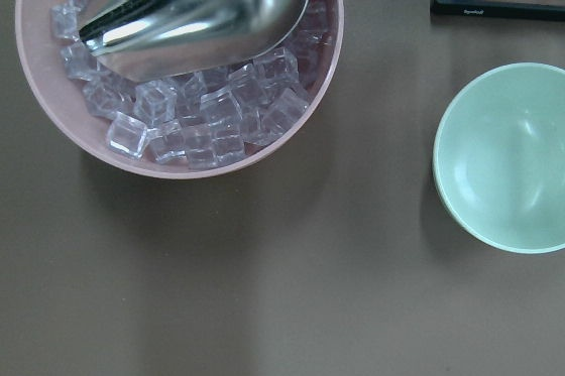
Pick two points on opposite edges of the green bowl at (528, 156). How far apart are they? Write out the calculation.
Real size ≈ 13.4 cm
Opposite edges: (528, 64), (528, 252)
Size in the image = 252 − 64 = 188 px
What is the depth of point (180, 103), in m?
0.32
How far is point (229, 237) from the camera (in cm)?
37.4
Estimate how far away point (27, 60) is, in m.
0.28
